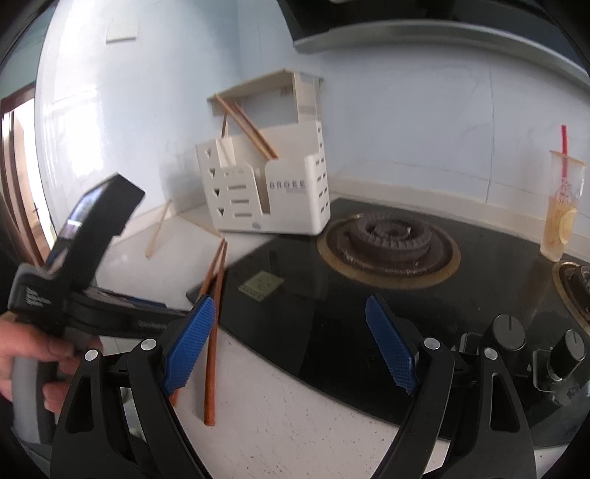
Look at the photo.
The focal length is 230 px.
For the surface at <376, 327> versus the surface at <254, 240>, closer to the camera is the surface at <376, 327>.
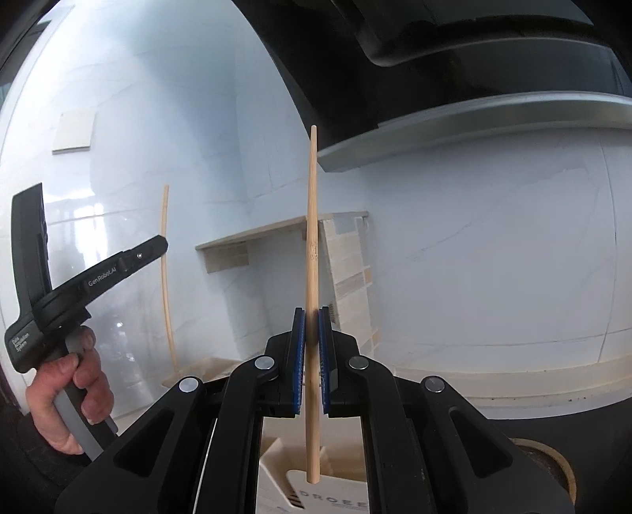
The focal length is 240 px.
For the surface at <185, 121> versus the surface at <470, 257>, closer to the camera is the surface at <470, 257>.
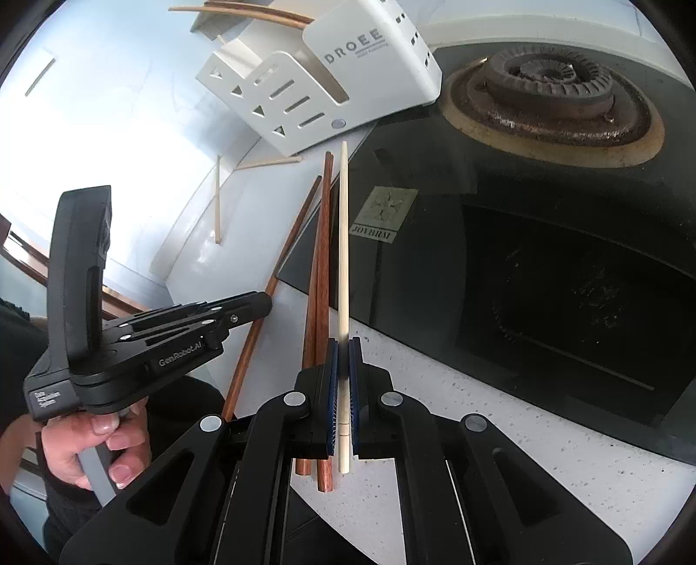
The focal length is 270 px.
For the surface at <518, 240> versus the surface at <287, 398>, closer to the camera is the surface at <287, 398>.
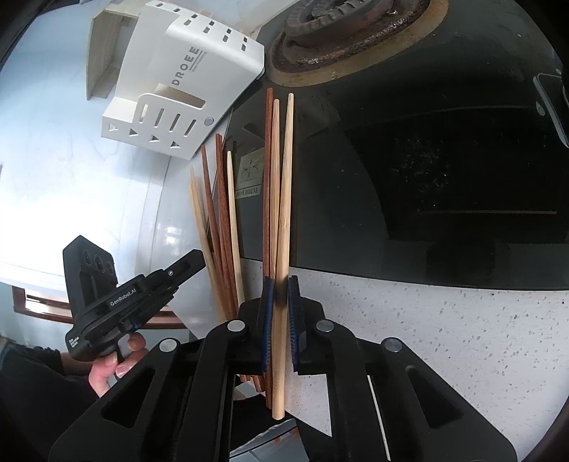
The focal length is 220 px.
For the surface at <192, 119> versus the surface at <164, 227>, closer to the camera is the surface at <192, 119>.
